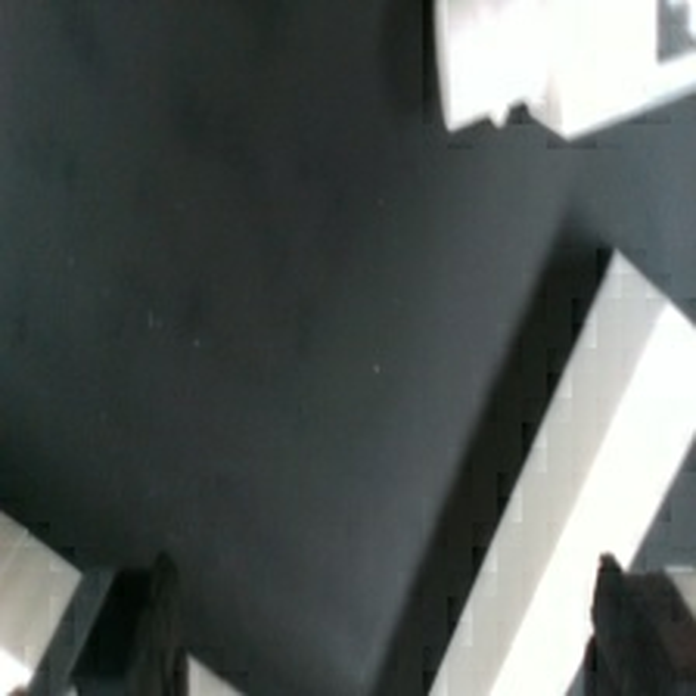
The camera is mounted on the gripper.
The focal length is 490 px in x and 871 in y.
* **camera depth of the spot at column 452, row 156 (inches):** 6
* **the spot at column 197, row 122 distance from lens (inches):** 6
* **closer one (the spot at column 461, row 495, the spot at column 160, row 104):** spot at column 160, row 104
* **the spot at column 293, row 626 distance from viewpoint (inches):** 7
* **the spot at column 461, row 495–the spot at column 452, row 156 distance (inches):** 3
* **the spot at column 361, row 122 distance from viewpoint (inches):** 6
* **the spot at column 262, row 610 range from camera (inches):** 7
